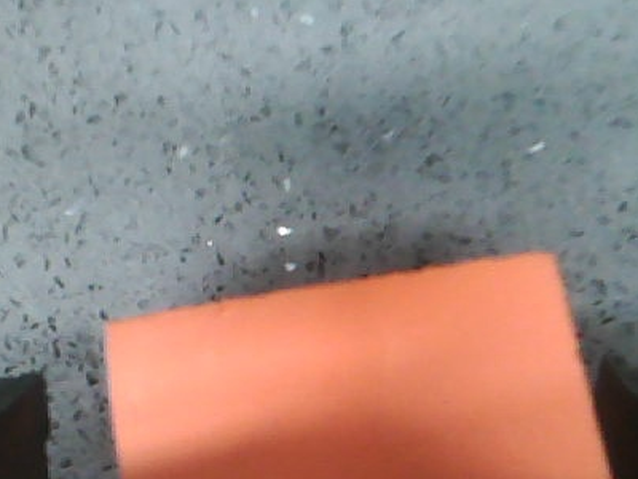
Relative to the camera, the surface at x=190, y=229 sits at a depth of 16 cm.
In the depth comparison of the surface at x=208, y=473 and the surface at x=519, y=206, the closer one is the surface at x=208, y=473.
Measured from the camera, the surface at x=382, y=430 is 9 cm away.
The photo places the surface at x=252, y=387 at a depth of 10 cm.
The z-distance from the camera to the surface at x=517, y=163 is 17 cm.
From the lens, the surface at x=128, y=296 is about 16 cm away.
